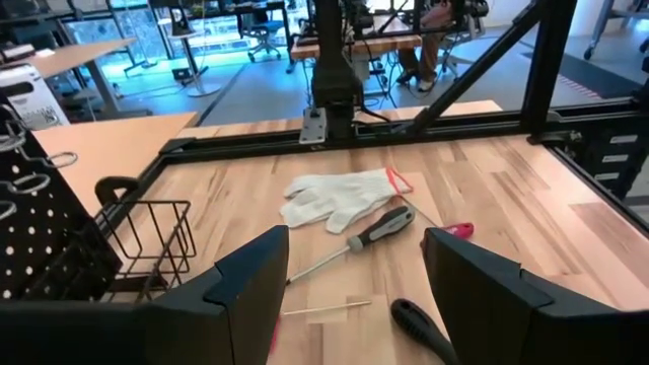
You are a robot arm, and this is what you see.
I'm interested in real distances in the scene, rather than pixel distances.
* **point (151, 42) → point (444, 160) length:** 4.37 m
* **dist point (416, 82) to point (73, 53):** 3.12 m
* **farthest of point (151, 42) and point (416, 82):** point (151, 42)
